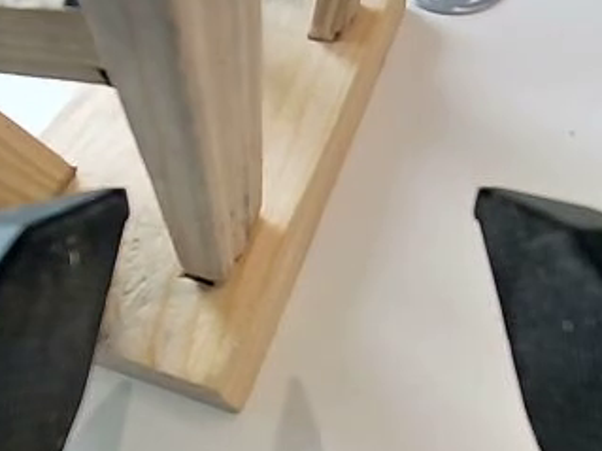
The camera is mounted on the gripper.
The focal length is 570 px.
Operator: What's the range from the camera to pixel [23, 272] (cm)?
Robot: The depth is 6.9 cm.
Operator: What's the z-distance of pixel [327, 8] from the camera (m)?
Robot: The depth is 0.259 m.
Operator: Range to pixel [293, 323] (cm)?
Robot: That's 22.1 cm.
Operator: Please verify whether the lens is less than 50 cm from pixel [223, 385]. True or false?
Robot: True
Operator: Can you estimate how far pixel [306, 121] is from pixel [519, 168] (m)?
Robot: Roughly 0.095 m.
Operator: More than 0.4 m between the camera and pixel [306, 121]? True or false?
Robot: False
